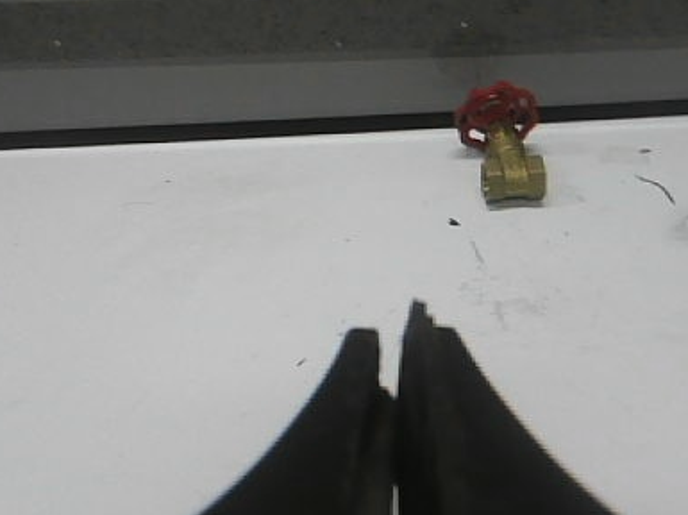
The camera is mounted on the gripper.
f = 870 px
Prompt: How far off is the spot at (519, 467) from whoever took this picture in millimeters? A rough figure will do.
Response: about 84 mm

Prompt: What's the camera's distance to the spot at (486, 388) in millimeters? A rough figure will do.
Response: about 100 mm

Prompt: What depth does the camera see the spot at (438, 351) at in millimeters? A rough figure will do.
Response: about 109 mm

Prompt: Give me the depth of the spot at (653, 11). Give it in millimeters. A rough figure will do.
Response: about 525 mm

